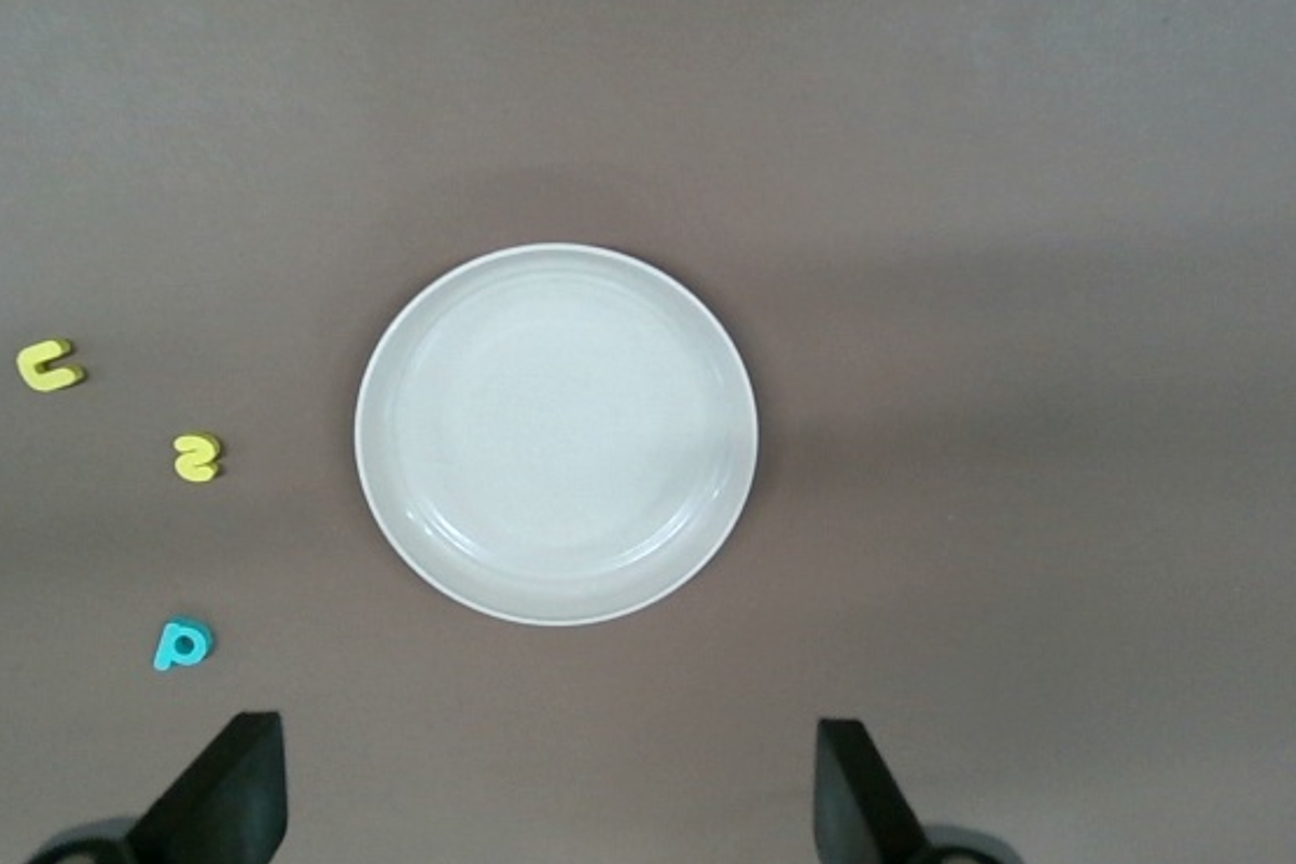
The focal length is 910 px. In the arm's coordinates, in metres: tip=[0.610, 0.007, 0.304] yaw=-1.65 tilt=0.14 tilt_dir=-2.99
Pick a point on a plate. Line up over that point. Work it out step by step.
Plate: at (556, 412)
Spot straight below the gripper: (569, 376)
Error right in the picture ~ -0.008 m
Error up in the picture ~ -0.019 m
Picture right, in the arm's axes = (cos(yaw), sin(yaw)) = (cos(-1.65), sin(-1.65)) = (-0.079, -0.997)
Picture up, in the arm's axes = (-sin(yaw), cos(yaw)) = (0.997, -0.079)
Move = error right * picture right + error up * picture up = -0.008 * (-0.079, -0.997) + (-0.019) * (0.997, -0.079) = (-0.018, 0.009) m
Goal = tip + move = (0.610, 0.007) + (-0.018, 0.009) = (0.592, 0.016) m
Length of the move = sqrt((-0.018)**2 + 0.009**2) = 0.02012 m
Lined up to begin with (within 0.02 m)? 0.02012 >= 0.02, so no
